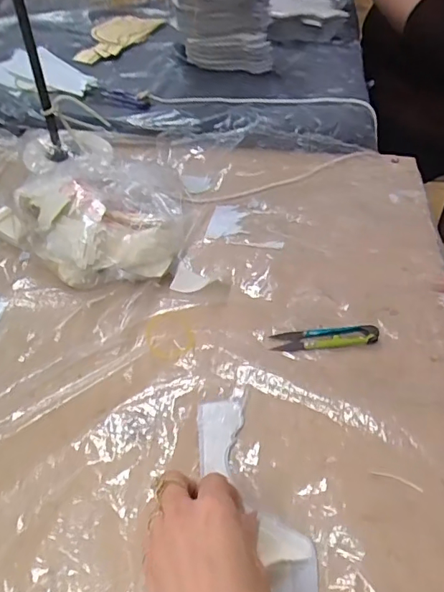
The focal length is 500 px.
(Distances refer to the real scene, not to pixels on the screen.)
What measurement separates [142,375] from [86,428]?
0.205ft

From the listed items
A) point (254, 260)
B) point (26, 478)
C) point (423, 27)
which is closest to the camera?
point (26, 478)

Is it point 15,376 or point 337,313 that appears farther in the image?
point 337,313

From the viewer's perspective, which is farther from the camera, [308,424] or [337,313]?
[337,313]

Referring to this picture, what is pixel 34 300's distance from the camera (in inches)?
19.31

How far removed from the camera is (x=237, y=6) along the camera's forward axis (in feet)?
2.449

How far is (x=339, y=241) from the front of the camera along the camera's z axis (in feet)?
1.801

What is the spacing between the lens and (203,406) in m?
0.409

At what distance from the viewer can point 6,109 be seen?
0.696m

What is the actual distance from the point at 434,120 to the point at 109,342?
842 mm

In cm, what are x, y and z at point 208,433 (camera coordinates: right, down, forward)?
(-1.0, 10.8, 39.1)

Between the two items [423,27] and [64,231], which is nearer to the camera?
[64,231]

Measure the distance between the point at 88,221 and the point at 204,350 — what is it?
165 millimetres

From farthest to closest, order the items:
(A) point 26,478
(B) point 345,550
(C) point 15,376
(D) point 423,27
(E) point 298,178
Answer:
(D) point 423,27 > (E) point 298,178 > (C) point 15,376 > (A) point 26,478 > (B) point 345,550

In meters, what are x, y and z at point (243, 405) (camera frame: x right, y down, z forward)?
(0.018, 0.089, 0.408)

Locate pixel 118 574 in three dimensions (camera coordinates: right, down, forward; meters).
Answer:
(-0.067, 0.180, 0.324)

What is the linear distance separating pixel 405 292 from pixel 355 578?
27.1 centimetres

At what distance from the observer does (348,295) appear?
1.610 ft

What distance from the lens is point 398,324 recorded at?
46.2 cm

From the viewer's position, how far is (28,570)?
1.073 feet

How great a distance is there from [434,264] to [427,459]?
22.4 centimetres

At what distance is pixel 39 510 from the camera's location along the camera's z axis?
0.351 m

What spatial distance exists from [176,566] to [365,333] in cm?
26.0
